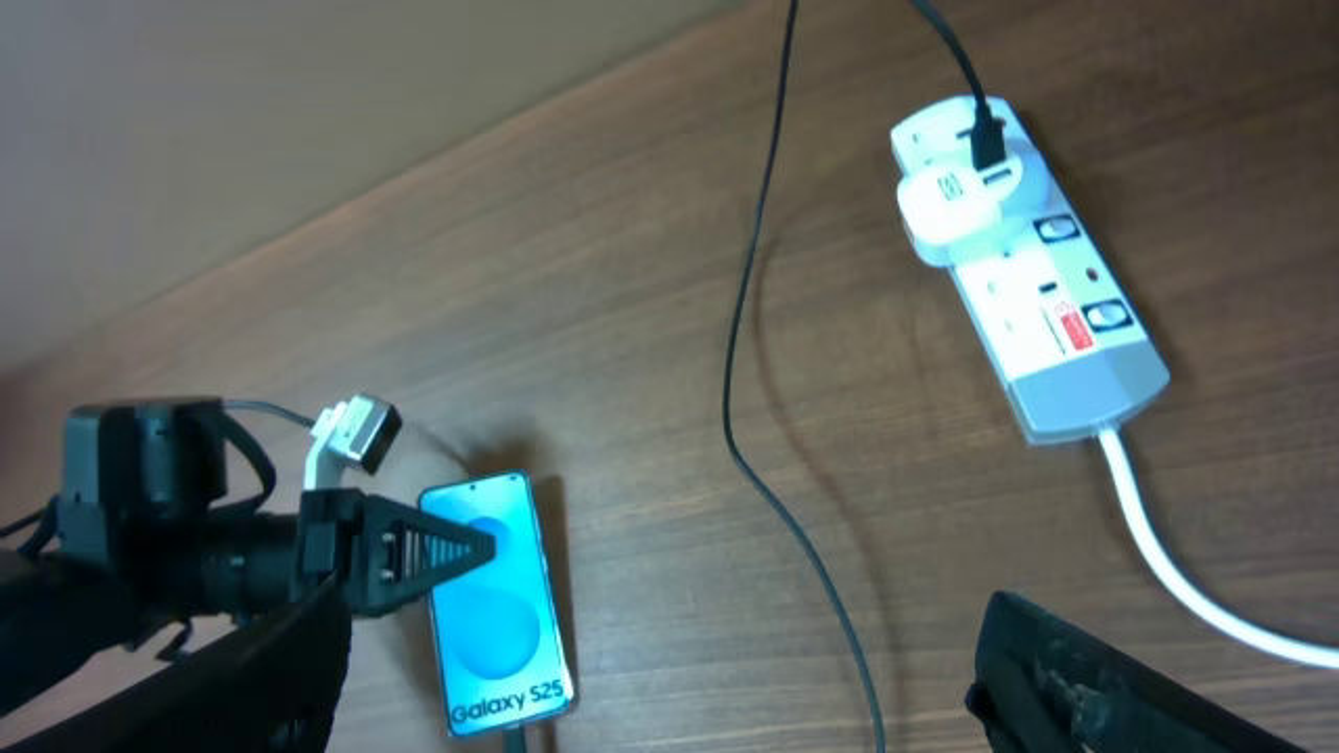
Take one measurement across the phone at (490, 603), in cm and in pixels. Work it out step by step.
Actual size ≈ 7.2 cm
Edge pixels: (431, 616), (552, 590)
Size in the image = sqrt((552 - 431)^2 + (616 - 590)^2) = 124 px
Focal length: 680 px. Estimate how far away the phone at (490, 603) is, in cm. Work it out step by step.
Depth = focal length * actual size / size in the image = 680 * 7.2 / 124 = 39.5 cm
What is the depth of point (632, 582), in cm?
40.0
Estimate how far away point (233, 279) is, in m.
0.702
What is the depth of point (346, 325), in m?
0.596
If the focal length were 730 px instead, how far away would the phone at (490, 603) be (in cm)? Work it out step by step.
Depth = focal length * actual size / size in the image = 730 * 7.2 / 124 = 42.4 cm
